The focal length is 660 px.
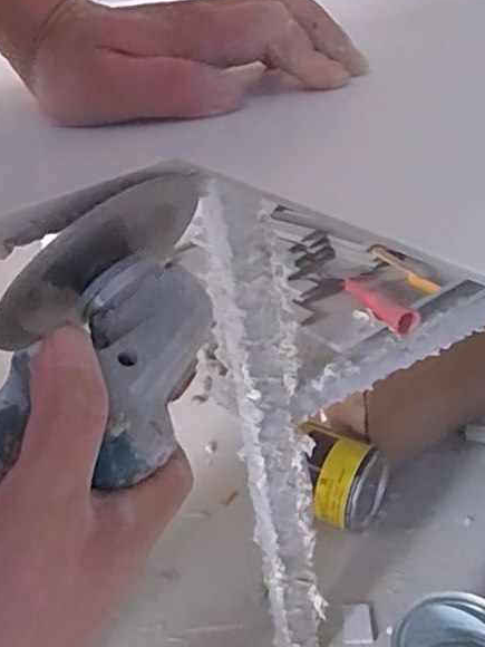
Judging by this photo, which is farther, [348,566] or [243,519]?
[243,519]

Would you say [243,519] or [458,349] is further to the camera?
[458,349]

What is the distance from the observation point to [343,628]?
3.034 feet

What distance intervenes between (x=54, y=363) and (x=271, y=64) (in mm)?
173

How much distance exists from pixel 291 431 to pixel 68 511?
1.596 ft

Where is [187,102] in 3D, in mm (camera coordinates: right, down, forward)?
(-24, -98, 295)

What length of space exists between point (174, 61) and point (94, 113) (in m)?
0.047

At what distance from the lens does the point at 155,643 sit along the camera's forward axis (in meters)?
0.970

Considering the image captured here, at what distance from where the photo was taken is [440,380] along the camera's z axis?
4.076 ft

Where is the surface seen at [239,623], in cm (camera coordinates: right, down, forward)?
(-0.4, 43.9, 96.4)

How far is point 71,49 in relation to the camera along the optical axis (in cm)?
31.0

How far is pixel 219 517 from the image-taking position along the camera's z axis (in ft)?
3.744

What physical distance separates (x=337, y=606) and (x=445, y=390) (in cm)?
46.7

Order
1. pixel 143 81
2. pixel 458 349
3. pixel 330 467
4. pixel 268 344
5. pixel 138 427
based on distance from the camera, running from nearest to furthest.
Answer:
pixel 138 427 → pixel 143 81 → pixel 268 344 → pixel 330 467 → pixel 458 349

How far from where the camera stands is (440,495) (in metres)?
1.092

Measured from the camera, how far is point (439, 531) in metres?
1.036

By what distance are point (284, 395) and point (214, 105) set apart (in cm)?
40.4

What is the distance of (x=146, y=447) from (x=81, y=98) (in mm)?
170

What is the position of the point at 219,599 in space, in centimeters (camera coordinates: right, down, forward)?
(-3.5, 42.0, 100.4)

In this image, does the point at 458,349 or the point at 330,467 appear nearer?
the point at 330,467

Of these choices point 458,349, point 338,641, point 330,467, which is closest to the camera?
point 338,641

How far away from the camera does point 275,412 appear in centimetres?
66.6

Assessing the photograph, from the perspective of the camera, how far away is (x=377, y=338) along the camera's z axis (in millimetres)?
688
